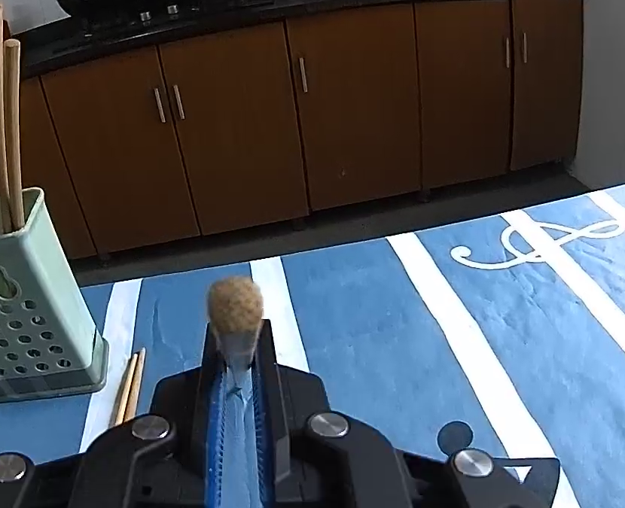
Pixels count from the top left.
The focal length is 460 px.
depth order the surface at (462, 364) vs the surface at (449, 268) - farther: surface at (449, 268)
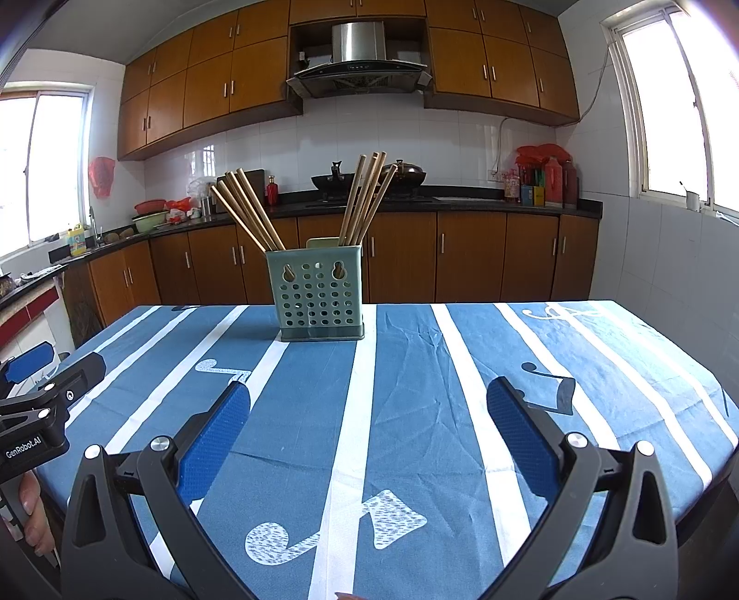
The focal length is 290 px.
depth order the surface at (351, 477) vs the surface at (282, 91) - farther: surface at (282, 91)
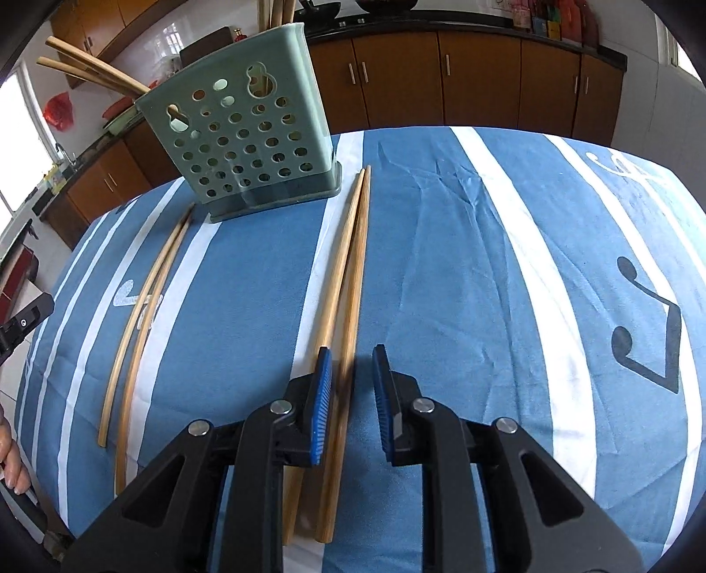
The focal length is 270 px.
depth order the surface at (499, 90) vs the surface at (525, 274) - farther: surface at (499, 90)
